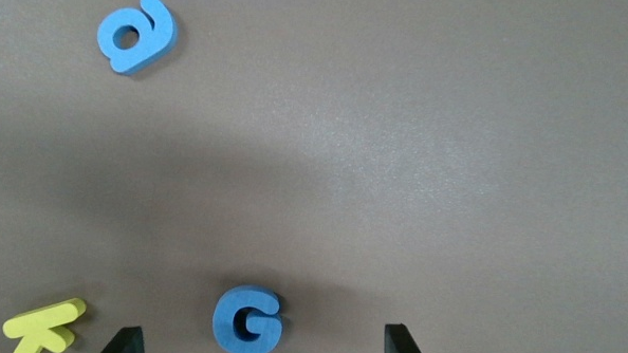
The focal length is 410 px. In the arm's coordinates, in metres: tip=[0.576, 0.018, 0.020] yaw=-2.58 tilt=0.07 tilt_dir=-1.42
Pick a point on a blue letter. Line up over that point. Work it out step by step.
Blue letter: at (245, 319)
Where the gripper would land: (266, 314)
Error right in the image ≈ -0.010 m
Error up in the image ≈ -0.004 m
Image right, in the arm's axes = (cos(yaw), sin(yaw)) = (cos(-2.58), sin(-2.58)) = (-0.846, -0.533)
Image up, in the arm's axes = (-sin(yaw), cos(yaw)) = (0.533, -0.846)
Move = error right × image right + error up × image up = -0.010 × (-0.846, -0.533) + (-0.004) × (0.533, -0.846) = (0.006, 0.009) m
New position = tip + move = (0.576, 0.018) + (0.006, 0.009) = (0.582, 0.027) m
Distance to move = √(0.006² + 0.009²) = 0.011 m
Lined up already (within 0.02 m)? 0.011 < 0.02, so yes
